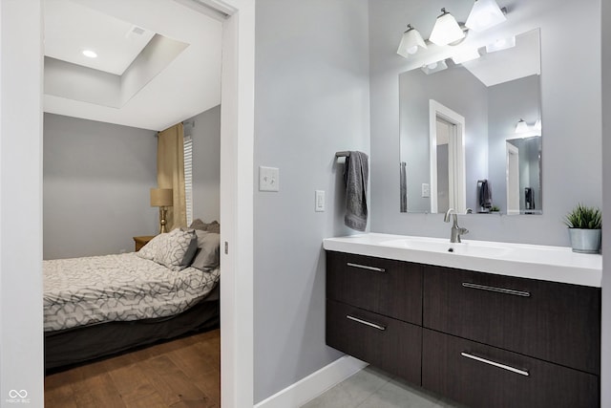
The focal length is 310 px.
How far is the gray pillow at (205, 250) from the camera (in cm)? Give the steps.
Edges: (205, 231), (205, 271)
Physical size ≈ 37.1 cm
Apparent size = 271 - 231 = 40 px
Depth = focal length * physical size / apparent size = 310 * 37.1 / 40 = 287.5 cm
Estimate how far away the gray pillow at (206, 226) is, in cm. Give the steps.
Edges: (189, 225), (220, 230)
Physical size ≈ 36.3 cm
Apparent size = sqrt((220 - 189)^2 + (230 - 225)^2) = 31 px
Depth = focal length * physical size / apparent size = 310 * 36.3 / 31 = 363.0 cm
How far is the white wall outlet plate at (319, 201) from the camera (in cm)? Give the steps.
Edges: (319, 189), (319, 212)
Physical size ≈ 13.1 cm
Apparent size = 212 - 189 = 23 px
Depth = focal length * physical size / apparent size = 310 * 13.1 / 23 = 176.6 cm
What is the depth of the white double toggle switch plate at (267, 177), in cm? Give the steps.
Edges: (268, 166), (268, 191)
Physical size ≈ 12.6 cm
Apparent size = 191 - 166 = 25 px
Depth = focal length * physical size / apparent size = 310 * 12.6 / 25 = 156.2 cm
